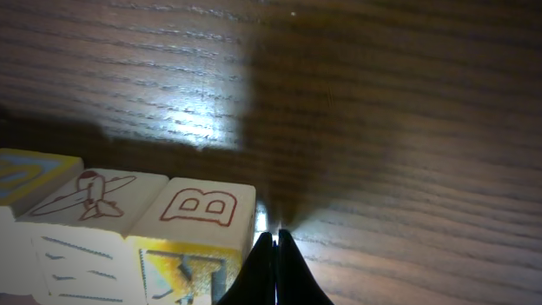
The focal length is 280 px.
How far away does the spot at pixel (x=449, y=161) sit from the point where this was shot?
The spot at pixel (x=449, y=161) sits 8.8 cm from the camera.
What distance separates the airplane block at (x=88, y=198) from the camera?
Looking through the camera, the airplane block at (x=88, y=198) is about 8.5 cm away.
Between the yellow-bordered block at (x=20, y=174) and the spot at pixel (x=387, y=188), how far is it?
Straight-line distance, the spot at pixel (x=387, y=188) to the yellow-bordered block at (x=20, y=174): 11.8 cm.
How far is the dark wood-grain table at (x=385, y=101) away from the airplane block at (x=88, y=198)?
As the crow flies, the dark wood-grain table at (x=385, y=101) to the airplane block at (x=88, y=198) is 9.4 cm.
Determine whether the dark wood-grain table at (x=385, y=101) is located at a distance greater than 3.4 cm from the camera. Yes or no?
Yes.
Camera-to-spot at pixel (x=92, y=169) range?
The spot at pixel (x=92, y=169) is at a depth of 9.8 cm.
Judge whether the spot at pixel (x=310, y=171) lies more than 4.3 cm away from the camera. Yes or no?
Yes.
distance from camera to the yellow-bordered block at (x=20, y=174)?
The yellow-bordered block at (x=20, y=174) is at a depth of 8.7 cm.
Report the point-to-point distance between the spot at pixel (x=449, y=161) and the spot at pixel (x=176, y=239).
The segment joining the spot at pixel (x=449, y=161) and the spot at pixel (x=176, y=239) has a length of 8.5 cm.
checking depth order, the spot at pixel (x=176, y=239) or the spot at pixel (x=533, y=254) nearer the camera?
Comparing how far the spot at pixel (x=176, y=239) and the spot at pixel (x=533, y=254) are from the camera, the nearer is the spot at pixel (x=176, y=239).
